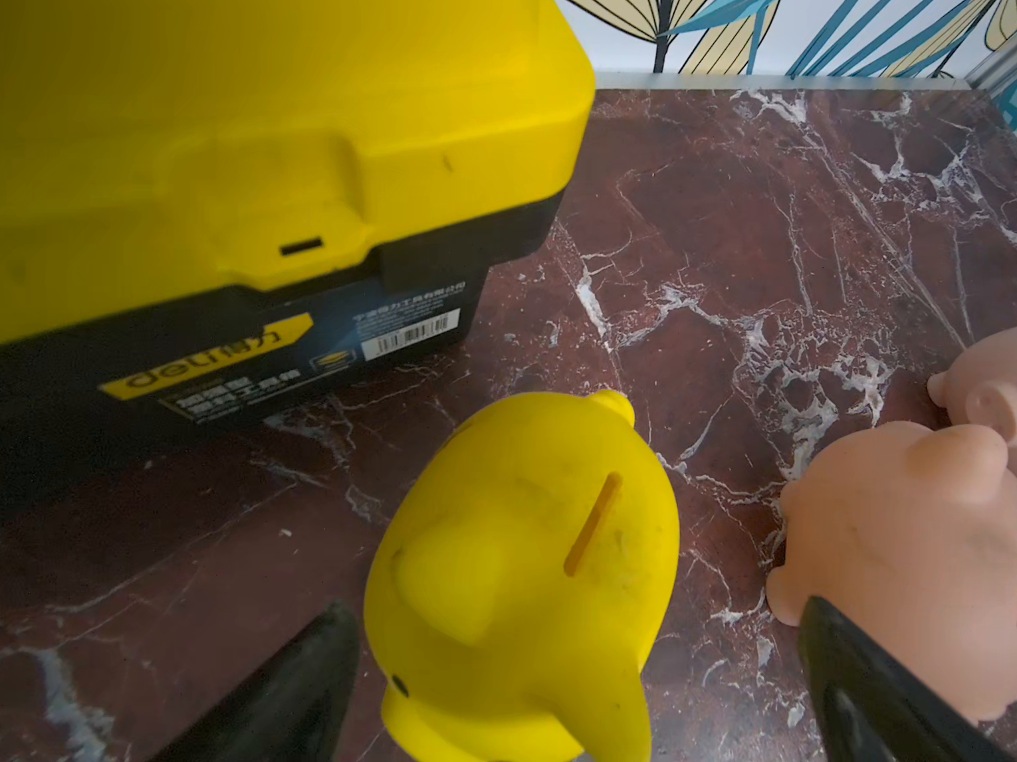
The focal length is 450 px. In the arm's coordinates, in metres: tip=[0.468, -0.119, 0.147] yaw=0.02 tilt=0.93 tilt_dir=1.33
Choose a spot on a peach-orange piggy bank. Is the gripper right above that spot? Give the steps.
Peach-orange piggy bank: pixel (926, 541)
Where the gripper would land: (486, 596)
Offset right in the image: about 0.170 m
Offset up in the image: about 0.021 m
Image right, in the arm's axes = (cos(yaw), sin(yaw)) = (cos(0.02), sin(0.02)) = (1.000, 0.020)
Image up, in the arm's axes = (-sin(yaw), cos(yaw)) = (-0.020, 1.000)
Move = offset right * image right + offset up * image up = 0.170 * (1.000, 0.020) + 0.021 * (-0.020, 1.000) = (0.170, 0.024) m
Target = tip + move = (0.468, -0.119) + (0.170, 0.024) = (0.638, -0.095) m
Length of the move = sqrt(0.170^2 + 0.024^2) = 0.172 m
Lined up (within 0.02 m)? 0.172 >= 0.02, so no
